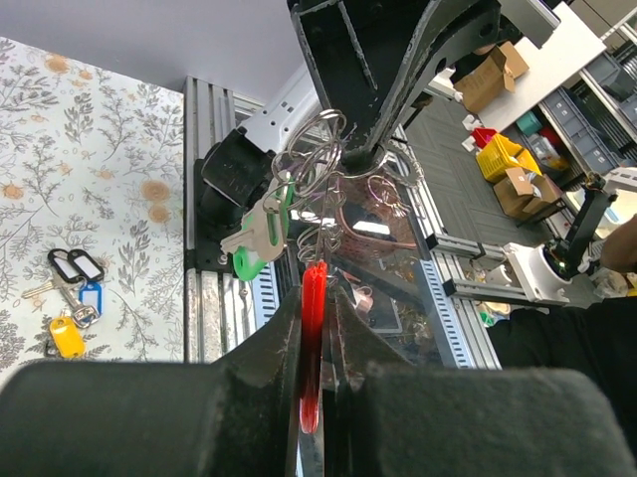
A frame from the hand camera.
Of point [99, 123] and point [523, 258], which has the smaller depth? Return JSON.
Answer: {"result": "point [99, 123]"}
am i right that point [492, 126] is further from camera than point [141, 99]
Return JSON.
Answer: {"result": true}
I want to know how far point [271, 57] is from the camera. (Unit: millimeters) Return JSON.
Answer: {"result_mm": 740}
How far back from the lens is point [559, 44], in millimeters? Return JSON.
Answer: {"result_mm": 3849}
